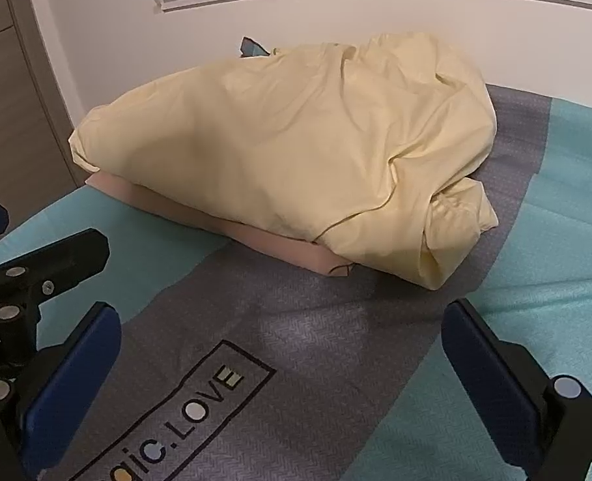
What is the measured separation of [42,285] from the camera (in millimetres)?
154

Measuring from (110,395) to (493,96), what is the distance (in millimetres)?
416

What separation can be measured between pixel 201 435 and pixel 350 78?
29.6cm

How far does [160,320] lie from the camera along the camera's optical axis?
25.0 centimetres

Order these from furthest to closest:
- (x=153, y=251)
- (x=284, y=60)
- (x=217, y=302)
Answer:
1. (x=284, y=60)
2. (x=153, y=251)
3. (x=217, y=302)

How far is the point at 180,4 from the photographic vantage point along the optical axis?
0.60 metres

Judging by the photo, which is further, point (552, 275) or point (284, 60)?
point (284, 60)

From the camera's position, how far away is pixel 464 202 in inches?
8.41

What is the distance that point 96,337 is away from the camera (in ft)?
0.30

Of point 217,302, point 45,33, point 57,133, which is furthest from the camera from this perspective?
point 57,133

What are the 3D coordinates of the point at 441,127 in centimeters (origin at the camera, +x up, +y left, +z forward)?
(7.2, -9.6, 24.1)

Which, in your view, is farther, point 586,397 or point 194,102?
point 194,102

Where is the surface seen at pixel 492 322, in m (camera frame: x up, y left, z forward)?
(-0.049, -0.113, 0.208)

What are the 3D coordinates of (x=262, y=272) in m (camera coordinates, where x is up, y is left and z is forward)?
(-0.022, 0.023, 0.270)

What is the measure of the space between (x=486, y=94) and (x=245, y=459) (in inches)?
11.99

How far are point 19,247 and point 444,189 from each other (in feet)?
1.18

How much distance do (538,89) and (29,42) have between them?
1400mm

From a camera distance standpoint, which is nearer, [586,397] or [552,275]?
[586,397]

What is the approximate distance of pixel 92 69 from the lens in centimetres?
100.1

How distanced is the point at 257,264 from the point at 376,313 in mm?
92

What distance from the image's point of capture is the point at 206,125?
0.34m

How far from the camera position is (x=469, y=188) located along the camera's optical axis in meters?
0.23

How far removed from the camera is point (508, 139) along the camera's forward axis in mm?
347
